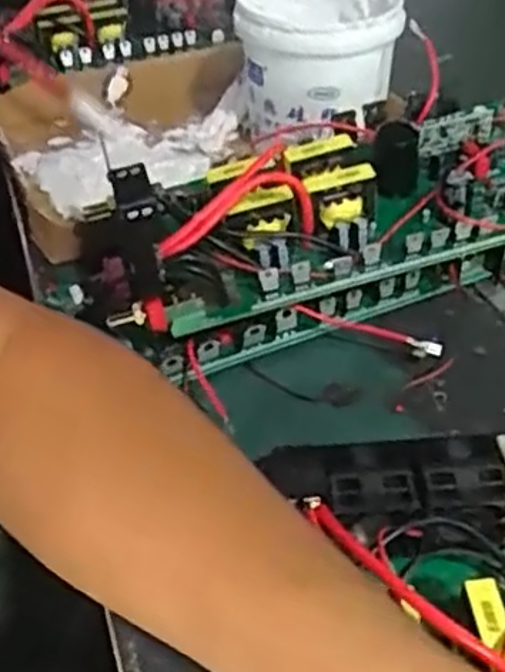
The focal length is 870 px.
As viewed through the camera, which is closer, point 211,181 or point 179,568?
point 179,568

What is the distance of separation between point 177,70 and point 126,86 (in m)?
0.052

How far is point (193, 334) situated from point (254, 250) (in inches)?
2.28

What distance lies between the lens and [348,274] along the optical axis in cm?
48.0

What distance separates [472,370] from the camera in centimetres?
50.4

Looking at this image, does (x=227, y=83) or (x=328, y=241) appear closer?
(x=328, y=241)

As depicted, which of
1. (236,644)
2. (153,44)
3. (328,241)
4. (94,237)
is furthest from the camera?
(153,44)

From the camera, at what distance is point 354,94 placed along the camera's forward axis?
0.631 m

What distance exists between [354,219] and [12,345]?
0.223m

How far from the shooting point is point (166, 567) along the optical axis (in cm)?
28.8

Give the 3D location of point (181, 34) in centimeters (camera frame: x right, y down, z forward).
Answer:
(-6.9, -29.7, 85.2)

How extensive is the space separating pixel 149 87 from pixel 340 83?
9.03 inches

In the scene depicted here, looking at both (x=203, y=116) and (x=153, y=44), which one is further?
(x=153, y=44)

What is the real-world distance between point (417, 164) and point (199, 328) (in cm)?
16.5

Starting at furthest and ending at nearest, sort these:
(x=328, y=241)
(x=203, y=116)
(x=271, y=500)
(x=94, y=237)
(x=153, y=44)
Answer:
1. (x=153, y=44)
2. (x=203, y=116)
3. (x=94, y=237)
4. (x=328, y=241)
5. (x=271, y=500)

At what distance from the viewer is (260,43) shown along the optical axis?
0.617 metres

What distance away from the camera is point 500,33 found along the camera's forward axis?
116.8cm

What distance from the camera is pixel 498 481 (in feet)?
1.213

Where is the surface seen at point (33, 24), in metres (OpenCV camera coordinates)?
(-0.215, -0.306, 0.854)

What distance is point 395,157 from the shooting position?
0.511 m

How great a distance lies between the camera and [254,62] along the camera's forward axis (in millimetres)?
637

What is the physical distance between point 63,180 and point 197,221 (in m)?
0.253

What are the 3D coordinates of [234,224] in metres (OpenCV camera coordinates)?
(-0.010, -0.062, 0.478)
